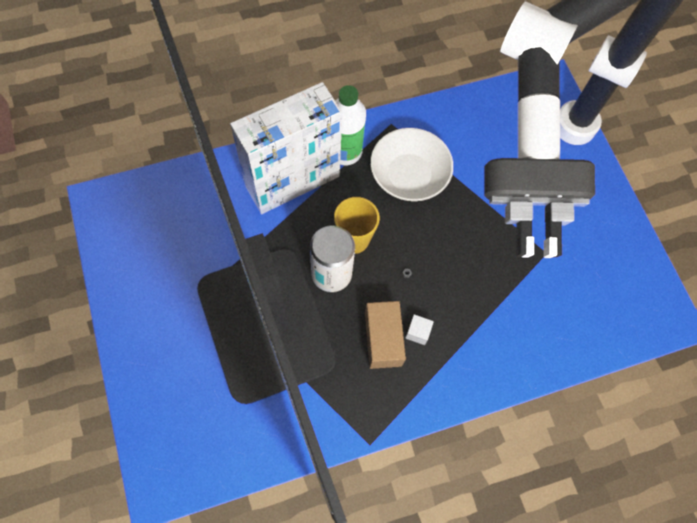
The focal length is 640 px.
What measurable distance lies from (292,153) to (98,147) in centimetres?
134.3

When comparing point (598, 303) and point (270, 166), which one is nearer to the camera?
point (270, 166)

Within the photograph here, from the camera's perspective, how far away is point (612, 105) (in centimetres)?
220.6

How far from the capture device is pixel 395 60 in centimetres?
224.1

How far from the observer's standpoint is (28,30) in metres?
2.233

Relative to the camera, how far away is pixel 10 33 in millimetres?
2225

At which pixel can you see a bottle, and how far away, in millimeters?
(351, 125), 1014 millimeters

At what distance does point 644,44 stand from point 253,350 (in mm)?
720

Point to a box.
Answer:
(384,335)

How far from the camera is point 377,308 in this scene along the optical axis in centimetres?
97.9

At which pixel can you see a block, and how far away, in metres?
(419, 329), 0.992 metres

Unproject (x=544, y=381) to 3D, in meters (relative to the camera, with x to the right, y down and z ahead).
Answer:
(0.307, 0.187, 1.004)

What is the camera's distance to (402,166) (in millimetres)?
1125

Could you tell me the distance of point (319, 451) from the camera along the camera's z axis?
1.658 feet

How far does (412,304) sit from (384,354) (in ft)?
0.394

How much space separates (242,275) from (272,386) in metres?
0.186

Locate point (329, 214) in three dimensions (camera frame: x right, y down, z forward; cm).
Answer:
(-3.2, -7.9, 109.1)

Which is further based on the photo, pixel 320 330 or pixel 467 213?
pixel 467 213

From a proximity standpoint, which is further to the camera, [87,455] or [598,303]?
[87,455]

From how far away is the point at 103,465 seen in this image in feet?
5.686
